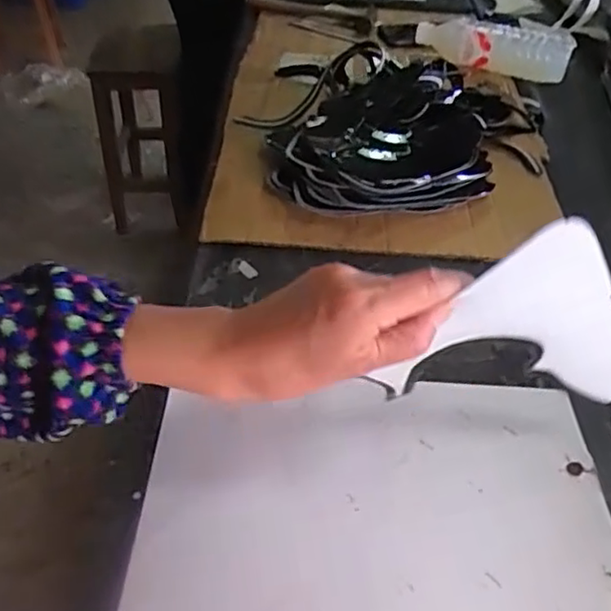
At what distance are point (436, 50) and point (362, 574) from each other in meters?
0.900

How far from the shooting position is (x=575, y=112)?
92.0 cm

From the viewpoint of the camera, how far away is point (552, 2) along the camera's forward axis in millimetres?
1316

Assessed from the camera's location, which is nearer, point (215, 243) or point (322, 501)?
point (322, 501)

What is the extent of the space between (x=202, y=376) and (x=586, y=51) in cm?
101.1

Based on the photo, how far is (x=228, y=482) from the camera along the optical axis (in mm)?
454

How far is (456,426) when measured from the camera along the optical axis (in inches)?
19.34

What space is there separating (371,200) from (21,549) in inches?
40.04

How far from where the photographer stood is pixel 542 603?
1.312 feet

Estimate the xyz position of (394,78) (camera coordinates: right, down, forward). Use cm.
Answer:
(11.3, -29.0, 80.4)

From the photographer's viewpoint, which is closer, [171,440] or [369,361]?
[369,361]

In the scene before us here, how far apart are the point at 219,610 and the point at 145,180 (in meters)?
1.835

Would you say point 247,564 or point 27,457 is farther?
point 27,457

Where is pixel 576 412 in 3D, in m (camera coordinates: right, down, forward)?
(0.210, 0.083, 0.502)

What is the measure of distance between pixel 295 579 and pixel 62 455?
106.2 centimetres

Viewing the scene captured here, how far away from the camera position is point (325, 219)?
2.174ft

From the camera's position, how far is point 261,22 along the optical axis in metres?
1.133

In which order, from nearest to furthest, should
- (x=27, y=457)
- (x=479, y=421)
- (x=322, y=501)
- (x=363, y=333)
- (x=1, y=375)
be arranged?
1. (x=363, y=333)
2. (x=1, y=375)
3. (x=322, y=501)
4. (x=479, y=421)
5. (x=27, y=457)

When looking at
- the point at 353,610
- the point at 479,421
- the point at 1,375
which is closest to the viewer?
the point at 1,375

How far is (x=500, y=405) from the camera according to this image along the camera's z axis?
510 millimetres

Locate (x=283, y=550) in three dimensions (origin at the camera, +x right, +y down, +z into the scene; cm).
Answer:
(-1.5, 16.1, 42.2)

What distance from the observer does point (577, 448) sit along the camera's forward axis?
0.482 meters

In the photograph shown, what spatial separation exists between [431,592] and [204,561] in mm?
145
